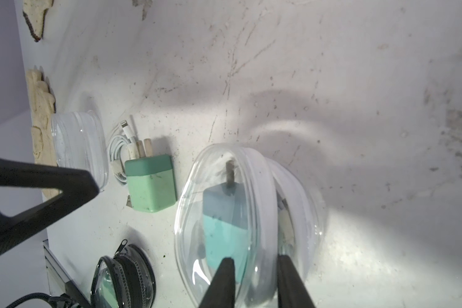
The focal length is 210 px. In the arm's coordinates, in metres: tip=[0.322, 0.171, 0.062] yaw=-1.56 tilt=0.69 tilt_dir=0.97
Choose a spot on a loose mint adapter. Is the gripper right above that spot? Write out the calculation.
Loose mint adapter: at (151, 186)
Where the gripper would land: (254, 268)
Gap right in the image ≈ -0.121 m
Gap up in the image ≈ 0.012 m
Image right, in the arm's axes = (cos(yaw), sin(yaw)) = (cos(-1.56), sin(-1.56)) = (0.011, -1.000)
Image up, in the arm's axes = (-sin(yaw), cos(yaw)) = (1.000, 0.011)
Move = gap right * image right + gap up * image up = -0.121 * (0.011, -1.000) + 0.012 * (1.000, 0.011) = (0.011, 0.121) m
Target = tip + move = (0.322, 0.171) + (0.011, 0.121) = (0.333, 0.292) m
Distance to move = sqrt(0.011^2 + 0.121^2) = 0.121 m
Lined up (within 0.02 m)? 0.121 >= 0.02, so no
